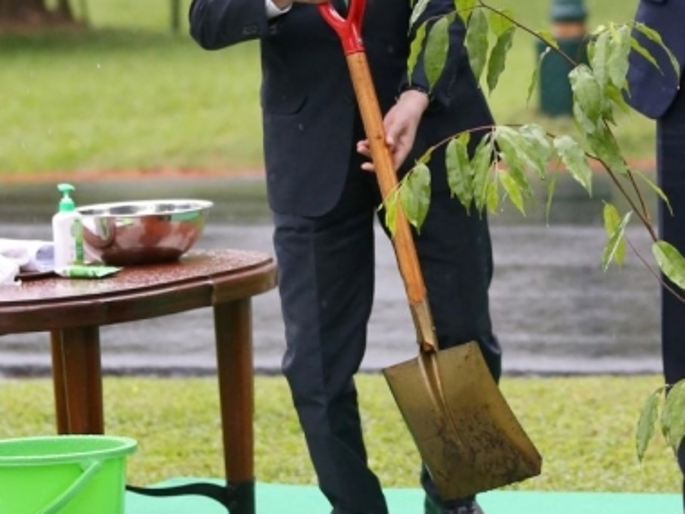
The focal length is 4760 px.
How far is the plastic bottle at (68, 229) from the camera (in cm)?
1281.4
